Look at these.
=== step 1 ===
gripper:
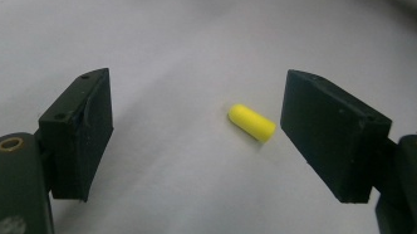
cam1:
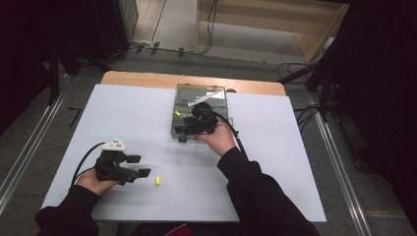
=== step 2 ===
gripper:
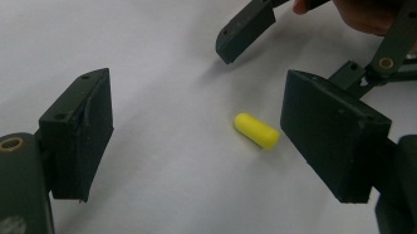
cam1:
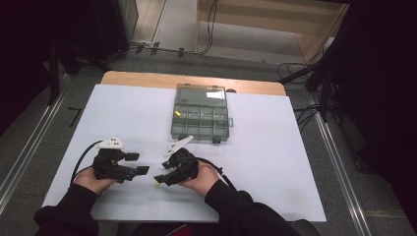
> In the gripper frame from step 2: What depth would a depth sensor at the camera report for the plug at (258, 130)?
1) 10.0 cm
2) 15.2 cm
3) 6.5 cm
2
